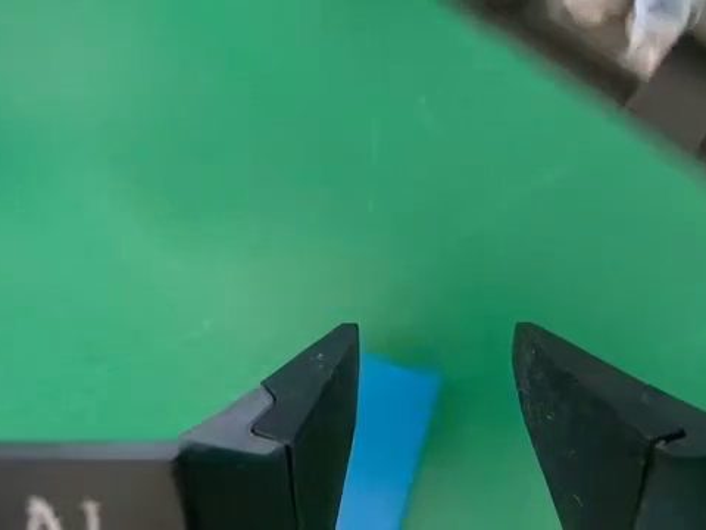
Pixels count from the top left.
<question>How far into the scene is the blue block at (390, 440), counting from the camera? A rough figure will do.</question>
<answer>14 centimeters</answer>
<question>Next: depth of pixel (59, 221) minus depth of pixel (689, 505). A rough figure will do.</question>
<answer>13 centimeters</answer>
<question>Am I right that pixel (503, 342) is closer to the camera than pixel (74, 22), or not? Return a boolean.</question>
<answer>true</answer>
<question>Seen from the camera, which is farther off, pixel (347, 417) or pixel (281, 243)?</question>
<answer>pixel (281, 243)</answer>
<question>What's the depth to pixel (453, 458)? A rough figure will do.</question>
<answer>14 centimeters</answer>
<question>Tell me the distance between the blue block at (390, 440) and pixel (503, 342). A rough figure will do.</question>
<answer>5 centimeters</answer>
